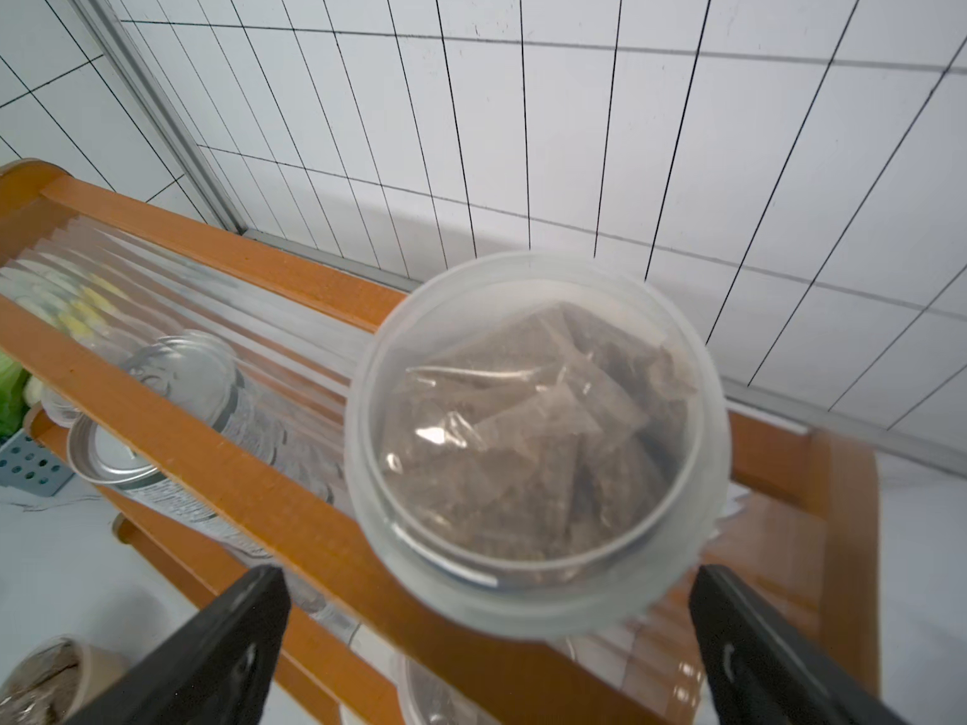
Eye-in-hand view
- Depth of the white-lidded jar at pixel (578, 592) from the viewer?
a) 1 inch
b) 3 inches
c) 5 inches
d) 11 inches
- b
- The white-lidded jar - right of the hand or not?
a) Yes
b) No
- a
